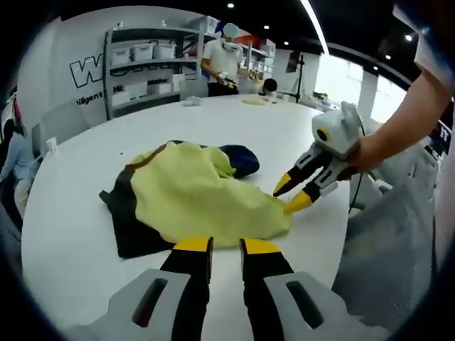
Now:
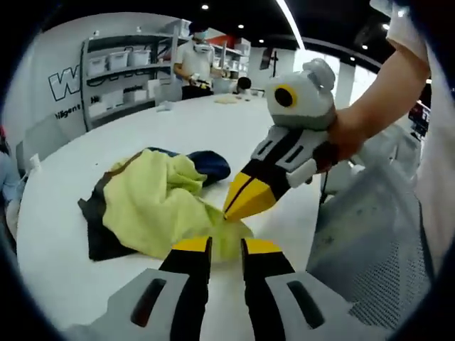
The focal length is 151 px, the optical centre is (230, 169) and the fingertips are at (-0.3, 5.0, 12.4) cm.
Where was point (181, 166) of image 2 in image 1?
[215, 158]
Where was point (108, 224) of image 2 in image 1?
[141, 217]
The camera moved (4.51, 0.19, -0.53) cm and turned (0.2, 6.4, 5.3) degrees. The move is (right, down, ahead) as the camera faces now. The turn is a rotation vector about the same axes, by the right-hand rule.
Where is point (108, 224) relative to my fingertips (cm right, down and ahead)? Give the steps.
In image 1: (141, 217)
Lens distortion: too large to triangulate
Depth ≈ 17.2 cm
Right of the camera ≈ -19.7 cm
Down from the camera ≈ 8.9 cm
From the fingertips = (right, down, depth) - fingertips = (-19.7, 8.9, 17.2) - (-0.3, 5.0, 12.4) = (-19.4, 3.9, 4.8) cm
If I closed now, would that point be between the fingertips? no
